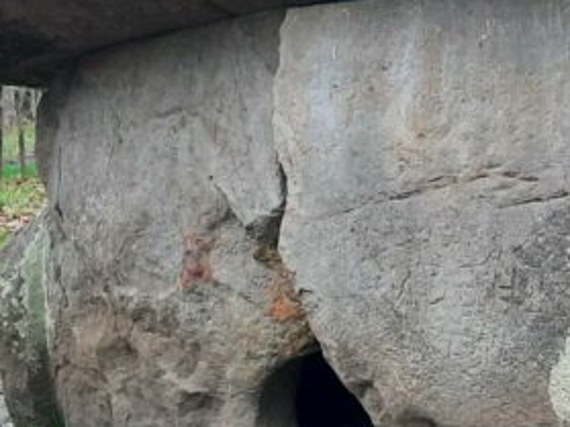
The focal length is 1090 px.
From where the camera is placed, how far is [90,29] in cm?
340

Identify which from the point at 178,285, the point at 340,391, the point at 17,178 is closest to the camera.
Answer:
the point at 178,285

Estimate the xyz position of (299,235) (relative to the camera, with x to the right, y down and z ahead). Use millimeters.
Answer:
(42, 59, 2942)

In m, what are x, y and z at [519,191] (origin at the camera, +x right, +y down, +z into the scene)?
(0.57, -0.05, 2.64)

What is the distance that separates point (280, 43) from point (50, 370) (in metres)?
1.52

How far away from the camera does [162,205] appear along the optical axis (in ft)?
11.0

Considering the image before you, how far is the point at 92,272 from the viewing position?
3.58 m

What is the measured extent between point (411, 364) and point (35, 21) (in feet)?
5.01

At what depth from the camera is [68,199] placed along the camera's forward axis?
12.3ft

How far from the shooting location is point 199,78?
3.29 m

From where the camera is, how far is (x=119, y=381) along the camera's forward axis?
3.52 meters

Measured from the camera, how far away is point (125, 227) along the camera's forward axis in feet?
11.3

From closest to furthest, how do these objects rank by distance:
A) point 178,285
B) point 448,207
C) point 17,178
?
point 448,207
point 178,285
point 17,178

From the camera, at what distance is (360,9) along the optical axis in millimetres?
2903

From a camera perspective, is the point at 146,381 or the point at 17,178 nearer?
the point at 146,381

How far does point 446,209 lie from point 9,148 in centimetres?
2259

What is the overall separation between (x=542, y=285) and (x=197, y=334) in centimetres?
109

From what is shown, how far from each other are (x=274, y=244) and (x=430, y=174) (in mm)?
539

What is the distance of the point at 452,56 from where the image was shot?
275 centimetres

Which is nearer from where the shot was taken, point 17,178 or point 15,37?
point 15,37

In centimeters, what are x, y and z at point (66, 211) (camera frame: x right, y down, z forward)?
(-69, -1, 374)

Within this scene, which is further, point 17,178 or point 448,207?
point 17,178

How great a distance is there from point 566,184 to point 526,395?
523mm
